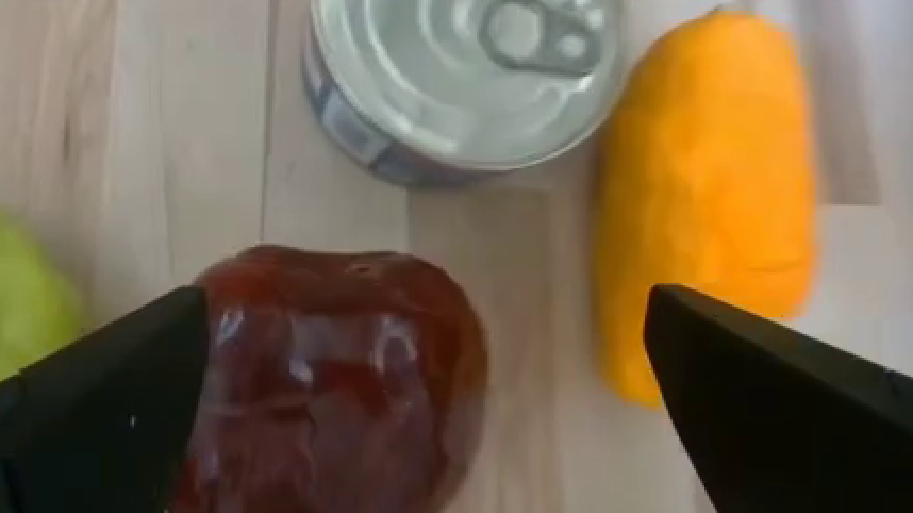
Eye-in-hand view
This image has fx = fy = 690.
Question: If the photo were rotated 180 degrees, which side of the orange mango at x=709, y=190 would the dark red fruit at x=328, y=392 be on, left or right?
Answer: right

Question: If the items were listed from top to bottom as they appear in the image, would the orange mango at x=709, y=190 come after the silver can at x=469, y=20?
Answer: yes

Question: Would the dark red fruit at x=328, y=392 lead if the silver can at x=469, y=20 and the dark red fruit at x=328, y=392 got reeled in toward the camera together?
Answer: yes

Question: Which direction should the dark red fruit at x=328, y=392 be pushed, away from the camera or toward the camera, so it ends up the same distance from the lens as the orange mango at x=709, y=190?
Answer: away from the camera

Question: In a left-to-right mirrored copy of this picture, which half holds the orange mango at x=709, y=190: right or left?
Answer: left

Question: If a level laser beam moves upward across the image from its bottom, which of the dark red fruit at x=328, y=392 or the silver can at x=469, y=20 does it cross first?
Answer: the dark red fruit

